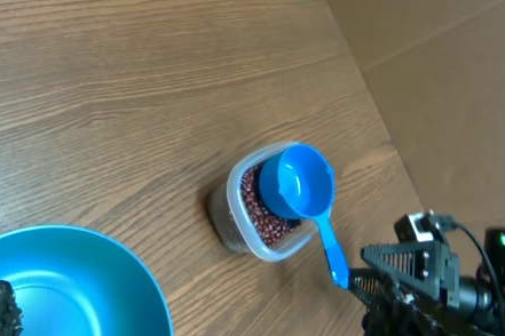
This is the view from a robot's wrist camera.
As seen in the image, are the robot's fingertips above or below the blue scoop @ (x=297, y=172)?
below
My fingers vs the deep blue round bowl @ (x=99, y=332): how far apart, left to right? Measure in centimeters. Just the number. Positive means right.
-8.1
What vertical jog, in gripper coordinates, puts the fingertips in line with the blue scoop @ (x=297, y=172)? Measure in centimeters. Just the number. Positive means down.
13.2
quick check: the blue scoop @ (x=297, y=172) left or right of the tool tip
right
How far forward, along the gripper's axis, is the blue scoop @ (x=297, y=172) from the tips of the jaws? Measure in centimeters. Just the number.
34.4
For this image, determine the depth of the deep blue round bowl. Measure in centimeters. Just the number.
29.6
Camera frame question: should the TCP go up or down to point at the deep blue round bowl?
down
